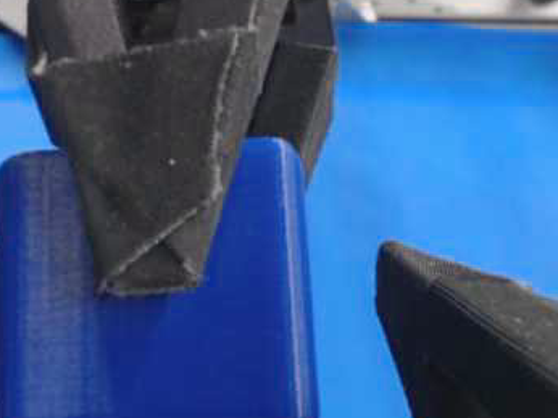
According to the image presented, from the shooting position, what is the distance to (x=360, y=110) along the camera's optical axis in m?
0.62

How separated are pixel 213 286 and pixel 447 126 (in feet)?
1.67

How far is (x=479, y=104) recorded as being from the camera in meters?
0.64

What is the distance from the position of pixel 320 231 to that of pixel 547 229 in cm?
12.2

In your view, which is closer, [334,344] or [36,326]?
[36,326]

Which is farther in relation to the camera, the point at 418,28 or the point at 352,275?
the point at 418,28

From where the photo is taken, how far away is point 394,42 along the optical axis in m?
0.64

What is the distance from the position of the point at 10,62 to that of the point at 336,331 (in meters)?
0.26

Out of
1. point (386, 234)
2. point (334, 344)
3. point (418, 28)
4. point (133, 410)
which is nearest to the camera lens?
point (133, 410)

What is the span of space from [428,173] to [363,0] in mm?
138

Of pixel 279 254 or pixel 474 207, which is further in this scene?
pixel 474 207

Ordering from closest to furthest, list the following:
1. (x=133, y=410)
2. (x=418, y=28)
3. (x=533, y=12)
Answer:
(x=133, y=410)
(x=418, y=28)
(x=533, y=12)

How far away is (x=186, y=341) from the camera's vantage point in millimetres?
123

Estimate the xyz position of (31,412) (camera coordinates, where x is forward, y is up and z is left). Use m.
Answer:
(0.121, -0.025, 0.030)

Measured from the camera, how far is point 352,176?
579 millimetres

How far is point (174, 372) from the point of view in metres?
0.12

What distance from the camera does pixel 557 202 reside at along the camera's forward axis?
1.907ft

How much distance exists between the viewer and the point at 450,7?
28.12 inches

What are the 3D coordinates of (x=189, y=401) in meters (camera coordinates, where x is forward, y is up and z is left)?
(0.121, -0.023, 0.011)

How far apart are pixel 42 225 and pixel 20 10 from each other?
52.1 centimetres

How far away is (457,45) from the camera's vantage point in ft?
2.12

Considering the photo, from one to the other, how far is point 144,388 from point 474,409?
0.05 m

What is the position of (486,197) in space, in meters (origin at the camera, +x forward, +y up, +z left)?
(0.578, 0.006, -0.113)
